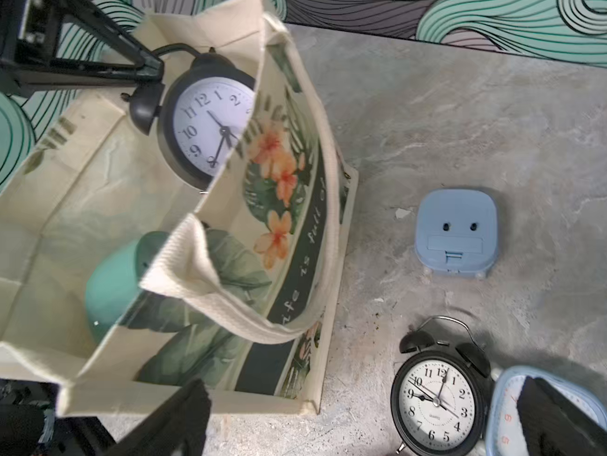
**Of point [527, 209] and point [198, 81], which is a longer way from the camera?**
point [527, 209]

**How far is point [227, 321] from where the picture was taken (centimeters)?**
18.6

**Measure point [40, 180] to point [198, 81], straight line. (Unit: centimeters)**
14.0

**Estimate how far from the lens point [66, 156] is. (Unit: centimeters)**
29.3

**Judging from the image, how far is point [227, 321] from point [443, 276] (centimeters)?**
26.6

